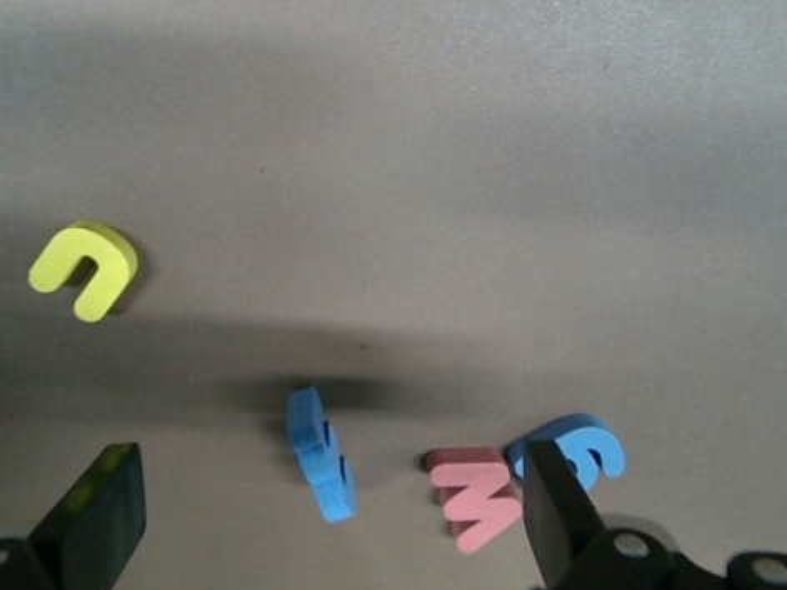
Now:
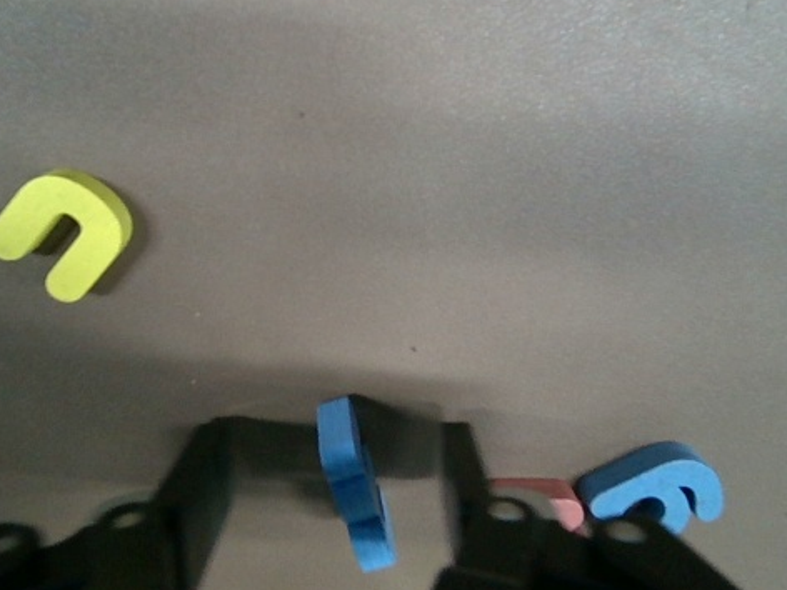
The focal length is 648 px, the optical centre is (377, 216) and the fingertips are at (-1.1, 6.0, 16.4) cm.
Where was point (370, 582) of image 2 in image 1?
[332, 529]
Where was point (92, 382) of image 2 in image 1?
[113, 382]
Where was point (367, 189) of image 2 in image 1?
[330, 208]
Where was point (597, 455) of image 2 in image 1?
[521, 426]
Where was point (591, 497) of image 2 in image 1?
[515, 460]
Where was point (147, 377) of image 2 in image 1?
[155, 377]
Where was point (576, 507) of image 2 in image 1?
[503, 469]
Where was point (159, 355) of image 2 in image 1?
[163, 360]
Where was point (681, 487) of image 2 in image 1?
[588, 449]
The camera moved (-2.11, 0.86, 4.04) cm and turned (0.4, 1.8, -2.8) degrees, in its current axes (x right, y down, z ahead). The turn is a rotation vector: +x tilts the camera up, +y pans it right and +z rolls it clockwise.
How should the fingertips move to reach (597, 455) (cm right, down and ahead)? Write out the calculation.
Match in image 1: (521, 426)
Lens distortion: small
Without the rotation = (521, 426) rotated by (-0.4, -1.8, 2.8) degrees = (490, 436)
Disparity in x = 490 - 597 = -107 px
Pixels from centre = 490 - 377 = 113 px
Depth = (focal length * move right - pixels from centre * move ahead) / disparity = (648 * (-2.11) - 113 * 4.04) / (-107) = (-1367.28 - 456.52) / (-107) = -1823.8 / (-107) = 17.0 cm
Right of the camera = (x - centre x) * depth / focal length = (597 - 377) * 17.0 / 648 = 5.8 cm
Down from the camera = (y - centre y) * depth / focal length = (455 - 216) * 17.0 / 648 = 6.3 cm
From the fingertips = (right, down, depth) - fingertips = (5.8, 6.3, 17.0) - (-1.1, 6.0, 16.4) = (6.9, 0.3, 0.6) cm
Between the fingers? no
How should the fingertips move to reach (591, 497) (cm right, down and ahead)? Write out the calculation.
Match in image 1: (515, 460)
Lens distortion: small
Without the rotation = (515, 460) rotated by (-0.4, -1.8, 2.8) degrees = (482, 470)
Disparity in x = 482 - 591 = -109 px
Pixels from centre = 482 - 377 = 105 px
Depth = (focal length * move right - pixels from centre * move ahead) / disparity = (648 * (-2.11) - 105 * 4.04) / (-109) = (-1367.28 - 424.2) / (-109) = -1791.48 / (-109) = 16.4 cm
Right of the camera = (x - centre x) * depth / focal length = (591 - 377) * 16.4 / 648 = 5.4 cm
Down from the camera = (y - centre y) * depth / focal length = (497 - 216) * 16.4 / 648 = 7.1 cm
From the fingertips = (right, down, depth) - fingertips = (5.4, 7.1, 16.4) - (-1.1, 6.0, 16.4) = (6.5, 1.1, 0.0) cm
Between the fingers? no
